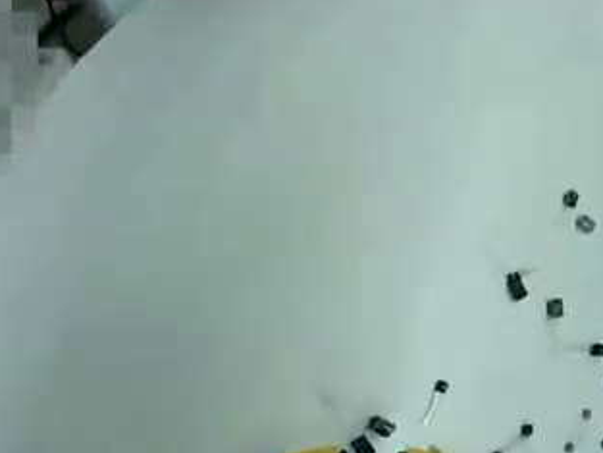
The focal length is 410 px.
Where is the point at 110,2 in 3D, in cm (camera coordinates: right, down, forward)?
(-21.9, -24.5, 36.5)

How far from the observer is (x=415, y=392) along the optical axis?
14.0cm

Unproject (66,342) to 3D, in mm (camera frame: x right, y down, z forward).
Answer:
(-97, 43, 141)

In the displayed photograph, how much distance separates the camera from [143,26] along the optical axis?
213 millimetres

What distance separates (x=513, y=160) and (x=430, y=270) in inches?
3.16

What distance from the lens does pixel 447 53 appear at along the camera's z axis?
216mm

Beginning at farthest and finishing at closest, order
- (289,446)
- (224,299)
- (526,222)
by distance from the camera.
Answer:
(526,222), (224,299), (289,446)

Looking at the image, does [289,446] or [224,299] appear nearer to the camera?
[289,446]

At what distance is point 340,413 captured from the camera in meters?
0.136

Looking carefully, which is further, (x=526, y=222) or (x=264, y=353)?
(x=526, y=222)

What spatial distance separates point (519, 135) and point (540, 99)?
4.2 cm

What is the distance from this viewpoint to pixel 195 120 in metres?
0.184

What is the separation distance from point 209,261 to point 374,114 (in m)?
0.103

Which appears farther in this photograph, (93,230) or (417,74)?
(417,74)

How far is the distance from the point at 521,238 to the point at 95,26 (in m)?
0.449

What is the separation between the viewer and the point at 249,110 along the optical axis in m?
0.187

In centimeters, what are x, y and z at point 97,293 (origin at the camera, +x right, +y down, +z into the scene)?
(-8.4, 2.5, 14.9)

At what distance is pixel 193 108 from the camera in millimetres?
187

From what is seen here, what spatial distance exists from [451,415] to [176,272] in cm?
12.0

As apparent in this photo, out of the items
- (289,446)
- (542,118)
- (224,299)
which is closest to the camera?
(289,446)

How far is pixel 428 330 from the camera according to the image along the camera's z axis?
150 mm

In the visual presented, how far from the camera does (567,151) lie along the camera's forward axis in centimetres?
19.4

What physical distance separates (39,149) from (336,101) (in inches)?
6.04
